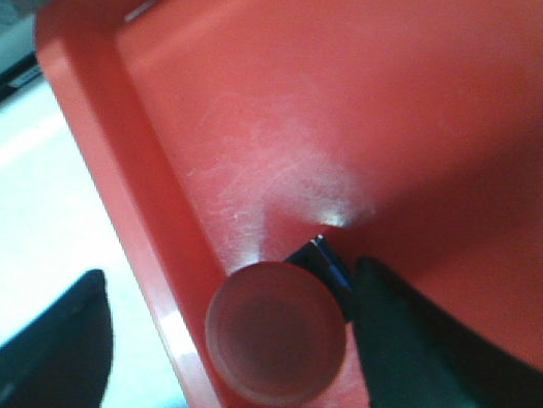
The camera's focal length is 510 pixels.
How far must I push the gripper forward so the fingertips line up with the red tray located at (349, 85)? That'd be 9 cm.
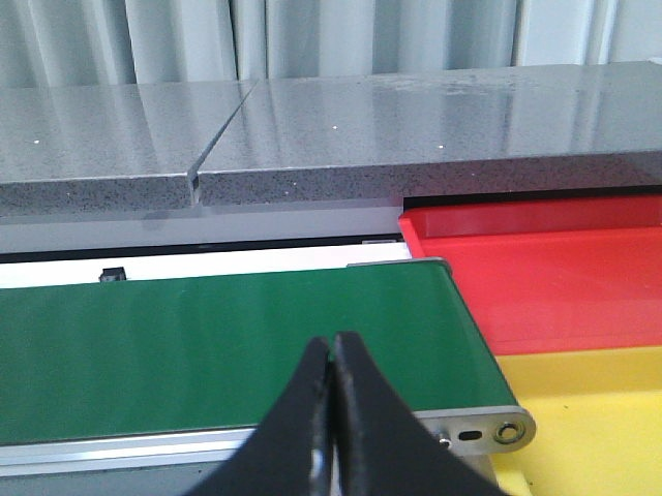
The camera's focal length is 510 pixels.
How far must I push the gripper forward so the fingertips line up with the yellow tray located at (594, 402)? That'd be 17 cm.
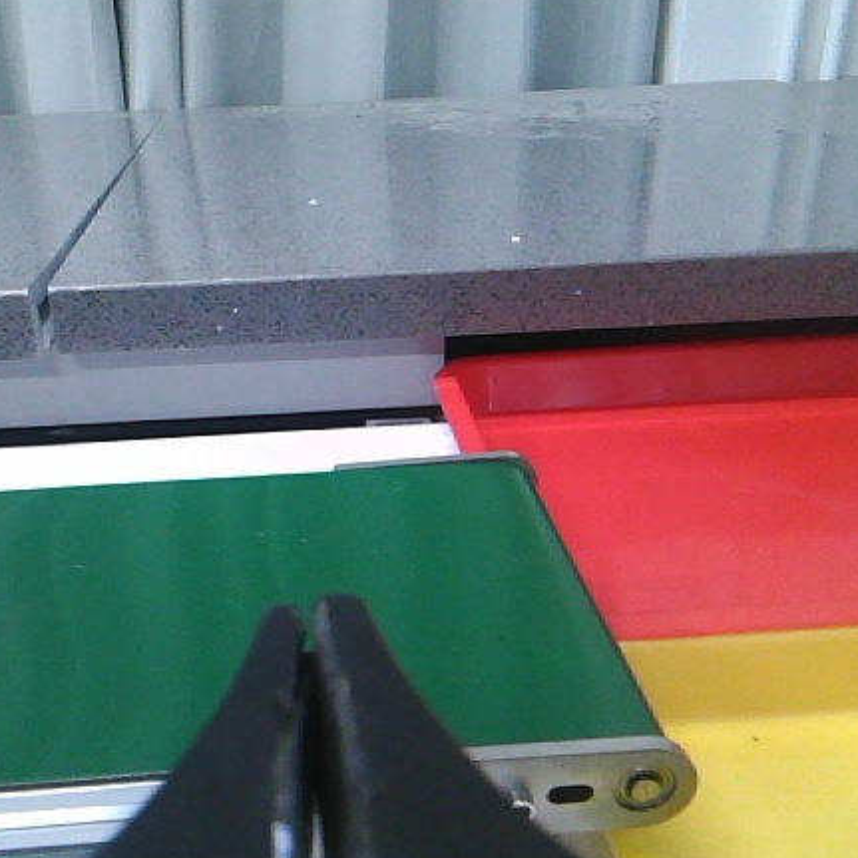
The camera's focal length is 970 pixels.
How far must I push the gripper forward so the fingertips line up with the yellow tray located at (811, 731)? That'd be 17 cm.
